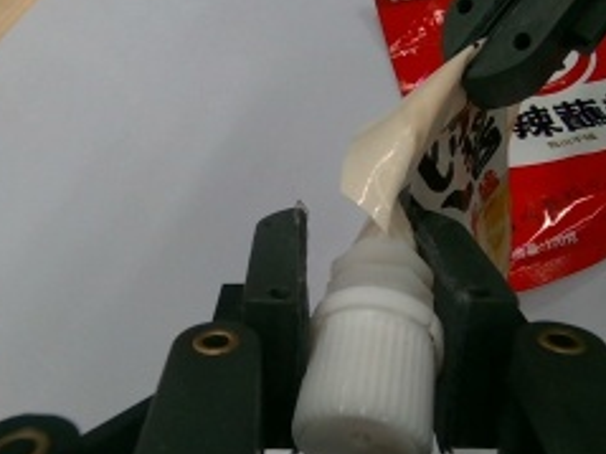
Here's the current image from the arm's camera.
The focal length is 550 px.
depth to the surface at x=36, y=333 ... 0.285 m
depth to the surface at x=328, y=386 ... 0.076 m
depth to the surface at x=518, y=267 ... 0.258 m
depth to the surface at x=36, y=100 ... 0.366 m
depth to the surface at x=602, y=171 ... 0.273 m
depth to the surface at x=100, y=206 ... 0.319 m
